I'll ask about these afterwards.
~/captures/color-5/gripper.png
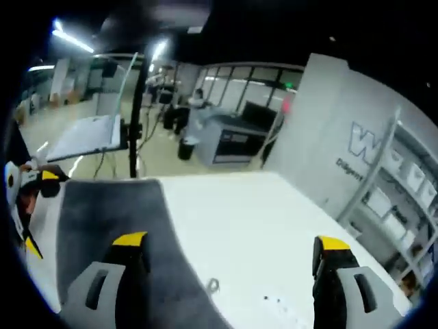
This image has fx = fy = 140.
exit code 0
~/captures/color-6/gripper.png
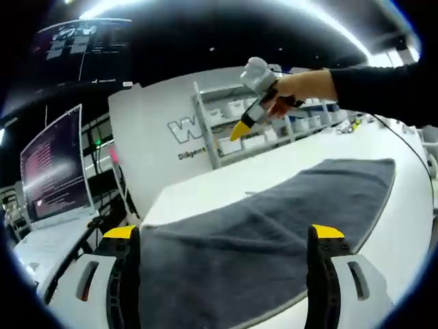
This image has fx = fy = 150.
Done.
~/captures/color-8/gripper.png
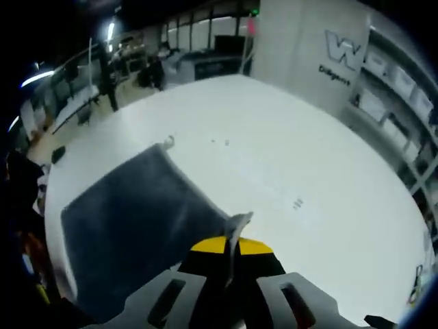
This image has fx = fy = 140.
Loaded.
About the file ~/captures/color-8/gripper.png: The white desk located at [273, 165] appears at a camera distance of 0.30 meters.
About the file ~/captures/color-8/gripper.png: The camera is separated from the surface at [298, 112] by 0.49 meters.
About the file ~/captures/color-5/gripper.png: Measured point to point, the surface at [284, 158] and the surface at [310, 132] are 0.65 meters apart.
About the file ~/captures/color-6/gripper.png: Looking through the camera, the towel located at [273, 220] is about 0.27 meters away.
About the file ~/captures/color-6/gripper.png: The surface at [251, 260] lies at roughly 0.18 meters from the camera.
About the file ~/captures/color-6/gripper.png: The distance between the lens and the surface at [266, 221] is 0.27 meters.
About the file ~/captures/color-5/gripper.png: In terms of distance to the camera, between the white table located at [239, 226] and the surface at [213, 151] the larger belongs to the surface at [213, 151].
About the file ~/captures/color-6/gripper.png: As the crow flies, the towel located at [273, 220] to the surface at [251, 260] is 0.11 meters.
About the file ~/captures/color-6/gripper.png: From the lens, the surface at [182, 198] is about 0.61 meters away.
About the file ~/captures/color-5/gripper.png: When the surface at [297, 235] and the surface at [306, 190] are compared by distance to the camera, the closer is the surface at [297, 235].
